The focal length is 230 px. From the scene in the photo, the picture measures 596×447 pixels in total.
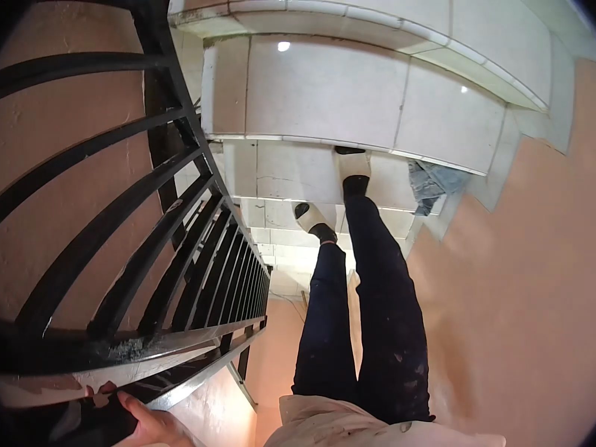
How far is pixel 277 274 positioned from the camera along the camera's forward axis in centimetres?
271.9

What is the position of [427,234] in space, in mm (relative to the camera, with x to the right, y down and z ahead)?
(620, 53, 973)

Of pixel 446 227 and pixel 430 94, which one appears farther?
pixel 446 227

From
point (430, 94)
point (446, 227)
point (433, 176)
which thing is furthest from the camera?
point (446, 227)

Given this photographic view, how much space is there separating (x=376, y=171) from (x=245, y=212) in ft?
2.164

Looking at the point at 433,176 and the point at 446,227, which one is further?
the point at 446,227

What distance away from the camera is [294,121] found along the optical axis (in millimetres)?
542

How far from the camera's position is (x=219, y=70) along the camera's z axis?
17.96 inches

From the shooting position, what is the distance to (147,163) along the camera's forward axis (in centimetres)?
33.9

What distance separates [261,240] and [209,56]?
46.66 inches

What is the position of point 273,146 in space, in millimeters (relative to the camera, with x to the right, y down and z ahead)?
(-85, -269, 763)

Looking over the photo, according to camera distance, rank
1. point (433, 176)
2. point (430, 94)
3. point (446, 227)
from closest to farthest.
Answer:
1. point (430, 94)
2. point (433, 176)
3. point (446, 227)

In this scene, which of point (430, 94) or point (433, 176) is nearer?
point (430, 94)

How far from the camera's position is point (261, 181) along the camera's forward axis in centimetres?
84.3

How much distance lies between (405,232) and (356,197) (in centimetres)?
66.7

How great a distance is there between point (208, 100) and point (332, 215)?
799 millimetres

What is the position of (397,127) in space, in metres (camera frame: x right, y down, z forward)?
(0.263, -0.257, 0.530)

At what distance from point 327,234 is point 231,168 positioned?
0.571 meters

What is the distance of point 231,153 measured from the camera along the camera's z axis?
0.774 meters

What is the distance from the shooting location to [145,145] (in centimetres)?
32.0

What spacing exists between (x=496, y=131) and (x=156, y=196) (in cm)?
93.9

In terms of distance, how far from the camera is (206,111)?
1.712 feet

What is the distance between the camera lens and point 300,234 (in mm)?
1413
